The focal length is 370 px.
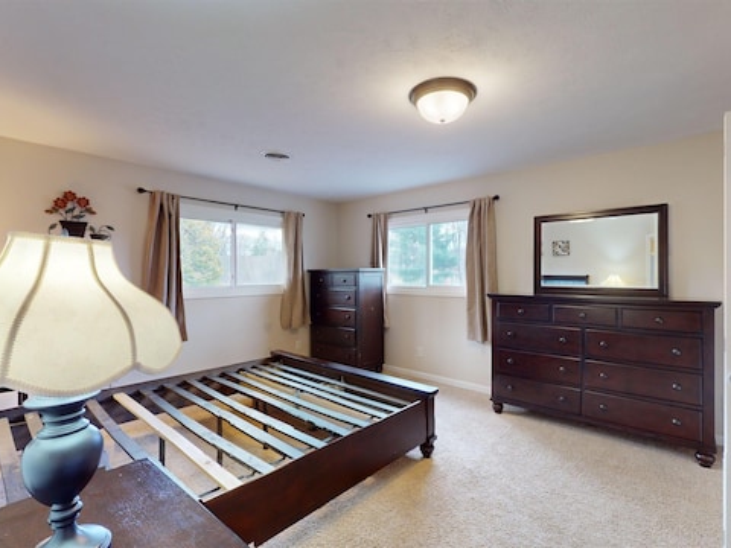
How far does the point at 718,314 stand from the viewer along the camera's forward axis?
2.58 meters

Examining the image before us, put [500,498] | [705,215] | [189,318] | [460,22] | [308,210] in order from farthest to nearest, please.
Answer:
[308,210] > [189,318] > [705,215] > [500,498] > [460,22]

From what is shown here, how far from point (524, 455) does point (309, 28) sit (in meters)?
2.86

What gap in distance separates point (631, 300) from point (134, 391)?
384 centimetres

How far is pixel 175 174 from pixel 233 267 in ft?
3.67

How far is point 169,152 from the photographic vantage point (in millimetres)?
3316

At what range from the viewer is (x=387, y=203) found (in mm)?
4818

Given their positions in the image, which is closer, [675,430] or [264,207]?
[675,430]

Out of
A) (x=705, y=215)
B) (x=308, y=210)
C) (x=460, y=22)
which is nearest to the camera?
(x=460, y=22)

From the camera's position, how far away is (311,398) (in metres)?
3.36

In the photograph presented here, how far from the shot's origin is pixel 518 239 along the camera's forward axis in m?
3.68

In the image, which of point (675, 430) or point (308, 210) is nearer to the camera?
point (675, 430)

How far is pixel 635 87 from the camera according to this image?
6.55ft

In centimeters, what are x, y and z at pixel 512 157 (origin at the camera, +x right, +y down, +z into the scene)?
(133, -104, 327)

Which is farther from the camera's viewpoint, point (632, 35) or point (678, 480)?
point (678, 480)

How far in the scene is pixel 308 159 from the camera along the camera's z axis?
3.37 metres

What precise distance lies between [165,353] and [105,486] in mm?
590

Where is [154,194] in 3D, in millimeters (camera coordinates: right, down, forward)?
(-2007, -770, 3748)

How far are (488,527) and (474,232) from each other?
2.73 metres

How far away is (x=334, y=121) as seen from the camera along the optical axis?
254cm

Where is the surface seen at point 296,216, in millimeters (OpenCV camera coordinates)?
(-859, -729, 4841)

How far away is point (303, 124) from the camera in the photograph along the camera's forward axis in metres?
2.61

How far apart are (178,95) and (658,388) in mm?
3672
